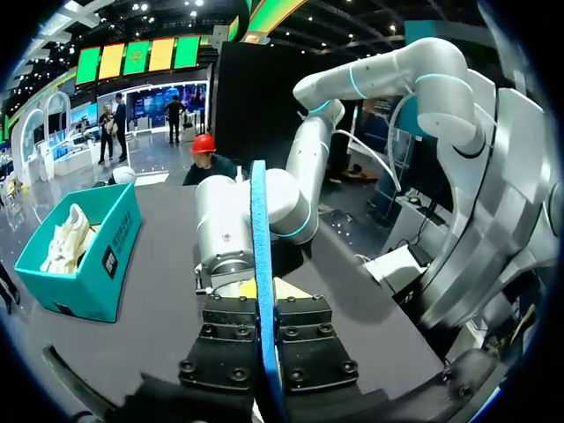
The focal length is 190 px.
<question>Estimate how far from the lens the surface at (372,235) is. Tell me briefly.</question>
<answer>The z-distance from the camera to the surface at (372,235) is 1897 mm.</answer>
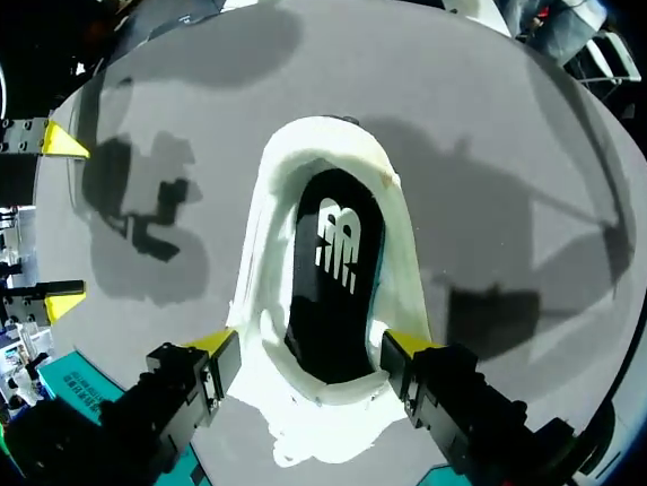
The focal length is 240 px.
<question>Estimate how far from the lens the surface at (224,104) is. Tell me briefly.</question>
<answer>The z-distance from the camera to the surface at (224,104) is 194 mm.</answer>
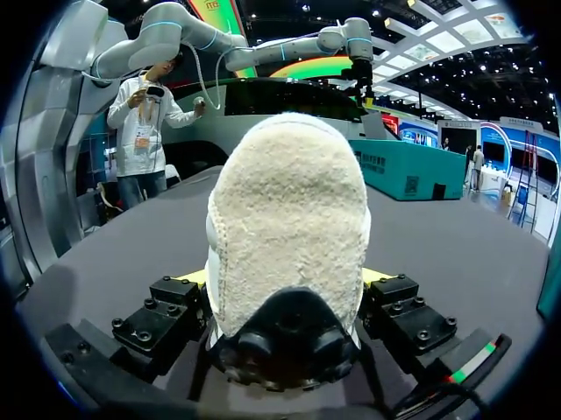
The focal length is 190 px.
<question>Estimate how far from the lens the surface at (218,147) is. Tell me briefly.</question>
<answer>The z-distance from the camera to the surface at (218,147) is 2446 mm.</answer>
